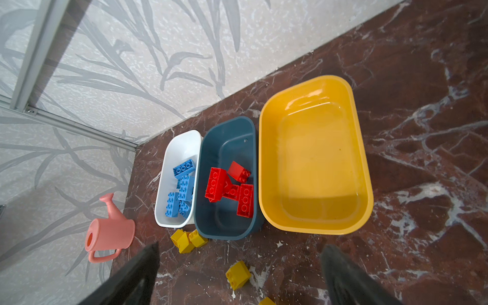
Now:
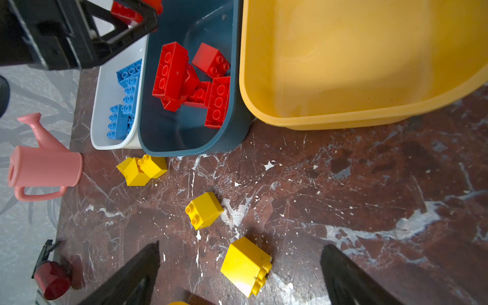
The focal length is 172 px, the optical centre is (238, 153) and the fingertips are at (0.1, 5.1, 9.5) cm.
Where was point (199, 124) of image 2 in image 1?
[231, 209]
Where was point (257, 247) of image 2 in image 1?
[276, 304]
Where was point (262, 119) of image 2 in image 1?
[273, 225]
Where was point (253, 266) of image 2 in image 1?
out of view
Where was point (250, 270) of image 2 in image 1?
out of view
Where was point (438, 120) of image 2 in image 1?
[368, 225]
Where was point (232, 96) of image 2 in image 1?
[255, 206]
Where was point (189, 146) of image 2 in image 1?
[226, 227]
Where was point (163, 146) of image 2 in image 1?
[208, 226]
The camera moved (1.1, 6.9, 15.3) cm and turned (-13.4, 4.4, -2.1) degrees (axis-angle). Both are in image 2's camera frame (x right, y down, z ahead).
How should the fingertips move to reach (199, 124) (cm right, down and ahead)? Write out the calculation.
In image 1: (231, 209)
Lens distortion: small, but non-square pixels can throw off triangulation
Depth ~ 27.4 cm
Right of the camera ~ -6.2 cm
Down from the camera ~ -4.4 cm
From the fingertips = (right, down, depth) - fingertips = (-6.2, -4.4, 27.4) - (0.1, 5.1, 9.5) = (-6.3, -9.5, 17.9) cm
Is that point where the fingertips would close? no
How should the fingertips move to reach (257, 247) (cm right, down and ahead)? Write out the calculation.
In image 1: (276, 304)
Lens distortion: small
With the camera's turn undone = (276, 304) rotated by (13.4, -4.4, 2.1) degrees = (254, 244)
Shift in x = 254 - 257 = -3 px, too small to triangulate
Depth ~ 19.9 cm
Right of the camera ~ 2.3 cm
Down from the camera ~ 10.2 cm
From the fingertips = (right, down, depth) - fingertips = (2.3, 10.2, 19.9) - (0.1, 5.1, 9.5) = (2.2, 5.1, 10.4) cm
Is that point where the fingertips would close? no
